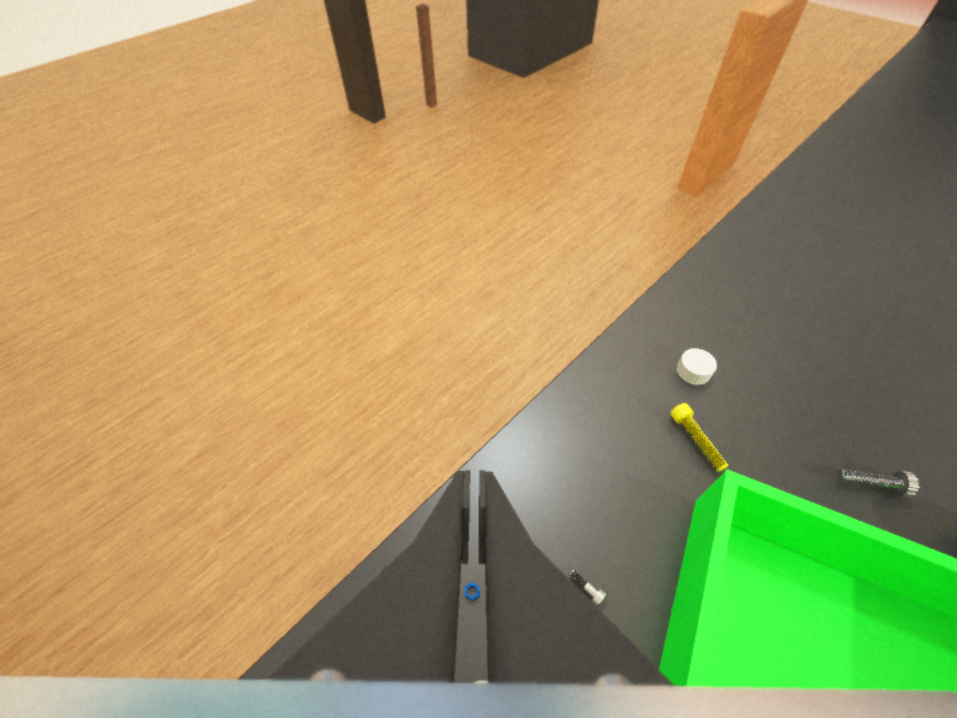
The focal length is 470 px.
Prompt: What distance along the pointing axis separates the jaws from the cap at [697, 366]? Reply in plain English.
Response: The fingertips would draw even with the cap at [697, 366] after a forward move of 27.5cm.

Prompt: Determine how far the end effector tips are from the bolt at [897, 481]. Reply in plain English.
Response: Straight-line range from the fingertips to the bolt at [897, 481]: 37.9cm.

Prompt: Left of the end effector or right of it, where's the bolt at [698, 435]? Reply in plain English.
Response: To reach the bolt at [698, 435], the hand has to go right.

